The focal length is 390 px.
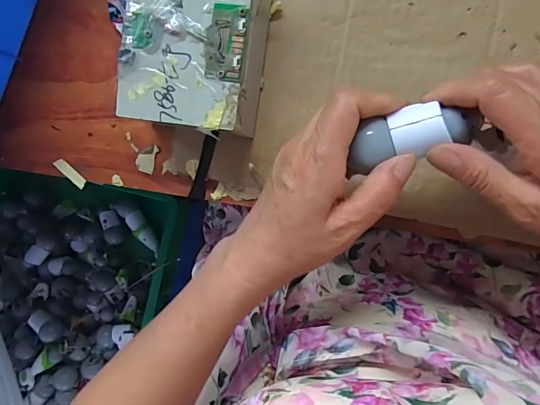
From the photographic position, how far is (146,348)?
269 millimetres

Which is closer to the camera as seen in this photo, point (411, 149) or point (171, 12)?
point (411, 149)

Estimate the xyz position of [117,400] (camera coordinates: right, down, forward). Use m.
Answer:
(-0.102, 0.131, 0.268)

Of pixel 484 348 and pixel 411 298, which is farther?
pixel 411 298

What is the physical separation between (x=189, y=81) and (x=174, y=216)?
372mm

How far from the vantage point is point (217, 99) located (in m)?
0.274

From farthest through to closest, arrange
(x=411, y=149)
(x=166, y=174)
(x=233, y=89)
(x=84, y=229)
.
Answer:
(x=84, y=229), (x=166, y=174), (x=233, y=89), (x=411, y=149)

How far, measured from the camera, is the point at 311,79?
0.313m

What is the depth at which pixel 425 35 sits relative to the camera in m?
0.297

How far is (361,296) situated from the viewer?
33.8 cm

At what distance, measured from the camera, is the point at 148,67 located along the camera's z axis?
0.932 feet

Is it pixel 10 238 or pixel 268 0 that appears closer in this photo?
pixel 268 0

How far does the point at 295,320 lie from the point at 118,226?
1.577 feet

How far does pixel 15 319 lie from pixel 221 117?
638 millimetres

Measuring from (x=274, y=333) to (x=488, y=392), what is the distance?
18.5 centimetres

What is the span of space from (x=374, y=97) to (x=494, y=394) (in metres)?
0.151

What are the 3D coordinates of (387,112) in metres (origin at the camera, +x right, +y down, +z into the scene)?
(0.068, -0.052, 0.221)

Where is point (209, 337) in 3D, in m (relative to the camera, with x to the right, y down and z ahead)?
(-0.040, 0.088, 0.261)

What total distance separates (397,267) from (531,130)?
222 mm

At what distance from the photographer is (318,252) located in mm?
225

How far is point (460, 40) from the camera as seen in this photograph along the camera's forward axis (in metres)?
0.292

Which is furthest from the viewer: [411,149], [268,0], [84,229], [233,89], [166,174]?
[84,229]

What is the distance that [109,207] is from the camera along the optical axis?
0.703 m
